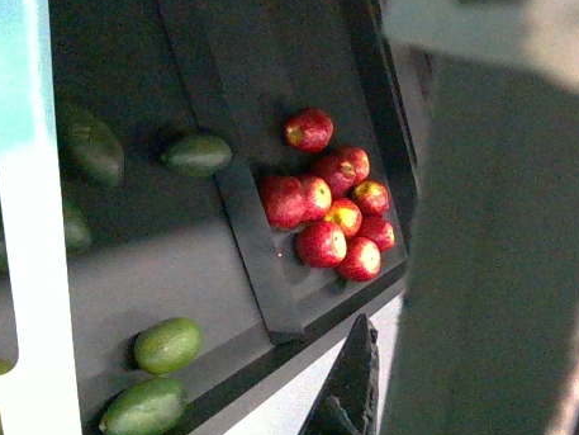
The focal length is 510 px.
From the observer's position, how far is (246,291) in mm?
682

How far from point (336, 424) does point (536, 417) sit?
33 mm

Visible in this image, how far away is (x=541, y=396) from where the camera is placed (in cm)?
4.6

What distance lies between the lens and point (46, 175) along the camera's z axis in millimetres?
191

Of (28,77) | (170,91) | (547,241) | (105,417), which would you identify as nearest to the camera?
(547,241)

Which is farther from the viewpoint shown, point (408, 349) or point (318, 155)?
point (318, 155)

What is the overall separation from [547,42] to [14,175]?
191mm

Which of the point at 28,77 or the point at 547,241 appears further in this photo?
the point at 28,77

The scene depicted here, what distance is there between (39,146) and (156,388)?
0.353m

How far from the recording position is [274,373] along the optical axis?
62.2 centimetres

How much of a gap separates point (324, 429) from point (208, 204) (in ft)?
1.947

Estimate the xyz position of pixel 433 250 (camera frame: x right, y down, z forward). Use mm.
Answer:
(14, 3, 49)

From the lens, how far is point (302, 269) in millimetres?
770

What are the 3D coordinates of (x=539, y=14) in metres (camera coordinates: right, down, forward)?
(0.022, -0.018, 0.043)

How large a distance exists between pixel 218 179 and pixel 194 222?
2.74 inches

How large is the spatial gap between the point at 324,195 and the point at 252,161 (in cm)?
12.1

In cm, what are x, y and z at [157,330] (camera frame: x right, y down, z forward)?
(-13.1, 11.3, 51.5)

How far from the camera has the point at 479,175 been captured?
46mm

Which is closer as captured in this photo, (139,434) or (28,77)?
(28,77)

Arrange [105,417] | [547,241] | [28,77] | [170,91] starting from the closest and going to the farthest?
1. [547,241]
2. [28,77]
3. [105,417]
4. [170,91]

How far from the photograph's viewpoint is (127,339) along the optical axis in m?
0.507

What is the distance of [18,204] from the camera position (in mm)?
191

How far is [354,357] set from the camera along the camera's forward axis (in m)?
0.087
